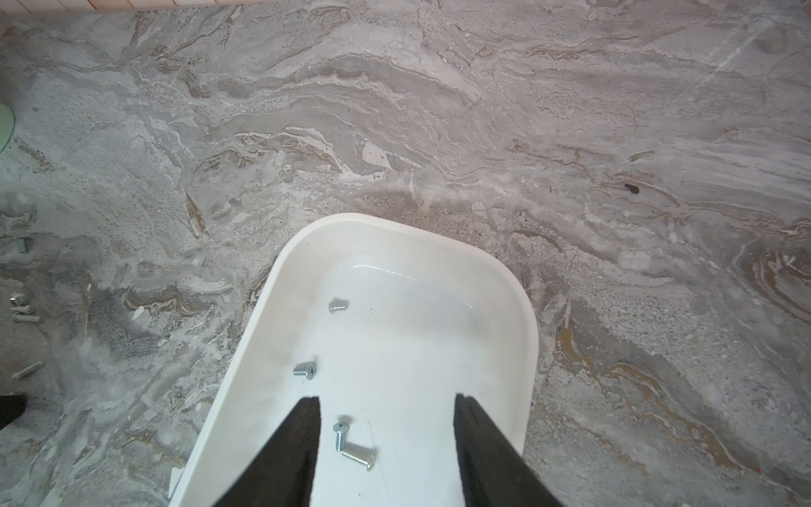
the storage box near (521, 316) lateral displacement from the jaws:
right 3.0 inches
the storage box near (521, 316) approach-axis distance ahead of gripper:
2.8 inches
